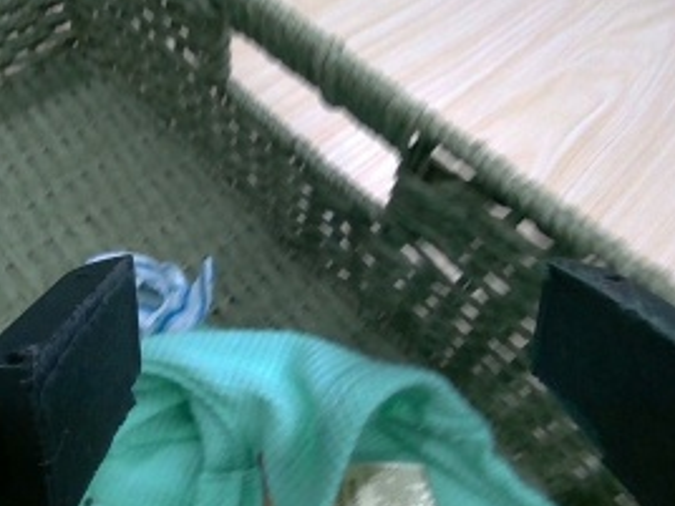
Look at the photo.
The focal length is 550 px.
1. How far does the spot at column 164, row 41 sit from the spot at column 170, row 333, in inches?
5.0 inches
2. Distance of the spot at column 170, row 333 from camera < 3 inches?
nope
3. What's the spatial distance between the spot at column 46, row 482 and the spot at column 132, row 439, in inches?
5.3 inches
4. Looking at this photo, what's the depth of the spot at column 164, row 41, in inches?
8.8 inches
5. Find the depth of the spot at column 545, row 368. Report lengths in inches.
3.9 inches
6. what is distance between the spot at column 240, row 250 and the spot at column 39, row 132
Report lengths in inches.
5.1 inches
